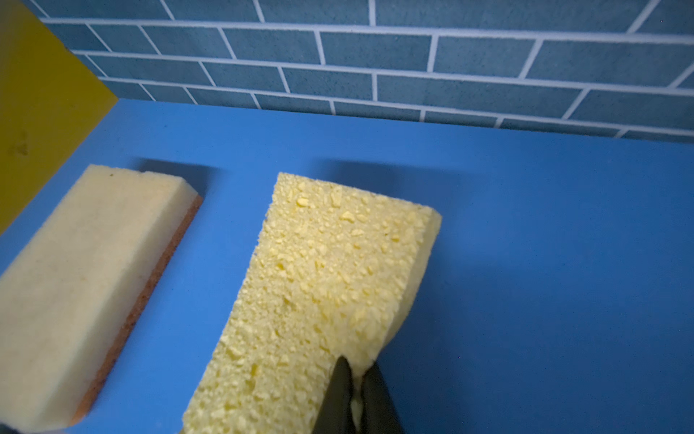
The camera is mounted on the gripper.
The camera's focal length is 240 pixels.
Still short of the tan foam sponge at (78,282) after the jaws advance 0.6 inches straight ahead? yes
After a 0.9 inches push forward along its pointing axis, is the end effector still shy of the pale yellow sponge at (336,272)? no
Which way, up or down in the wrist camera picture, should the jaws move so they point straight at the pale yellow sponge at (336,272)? Up, in its own frame.
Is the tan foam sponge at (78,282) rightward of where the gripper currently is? no
